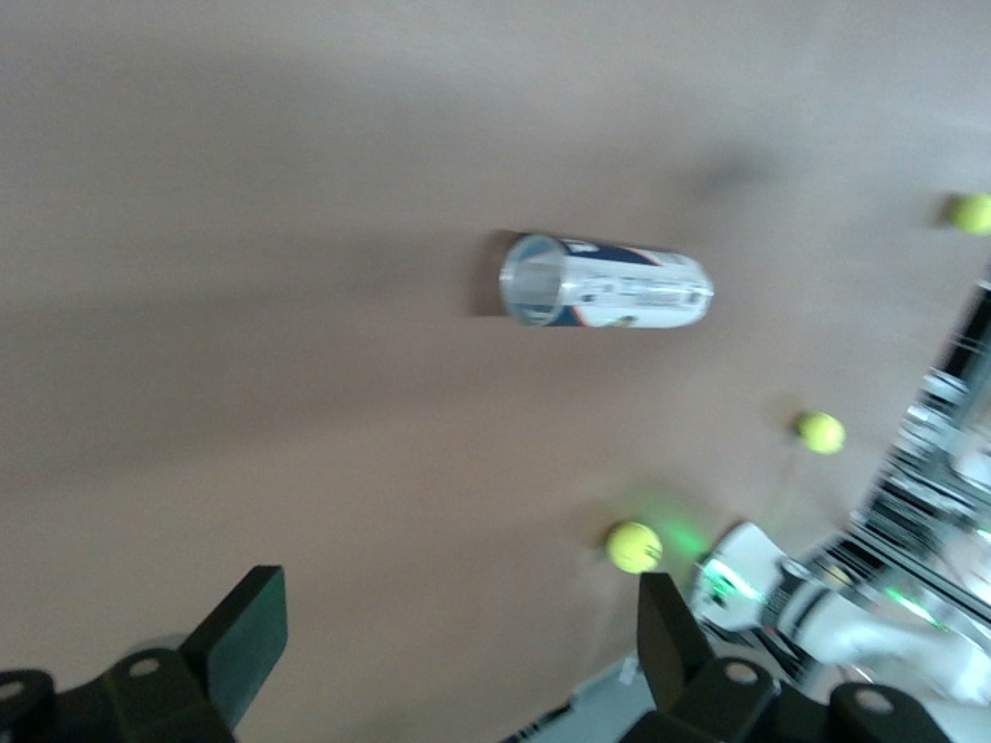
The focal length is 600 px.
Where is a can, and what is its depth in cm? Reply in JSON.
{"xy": [565, 282], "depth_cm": 47.2}
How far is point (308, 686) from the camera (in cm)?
60.6
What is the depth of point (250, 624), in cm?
13.0
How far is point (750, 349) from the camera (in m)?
0.838
